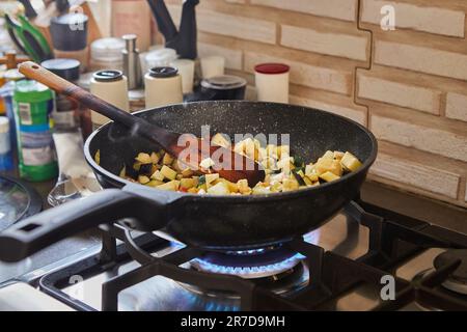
Camera distance of the wooden spoon? Answer: 1.44 m
What's the straight distance from the spice jar at (109, 92) over to the wooden spoon at (154, 132)? Answer: 0.21 m
what depth is the spice jar at (109, 92) at Answer: 1.63 m
Give the depth of the green bottle at (34, 131) relative to the camera. Answer: 1.67 m
depth from camera for point (63, 159) Answer: 1.64 m
how far apart the green bottle at (34, 131) and point (257, 59) Answer: 0.33 m
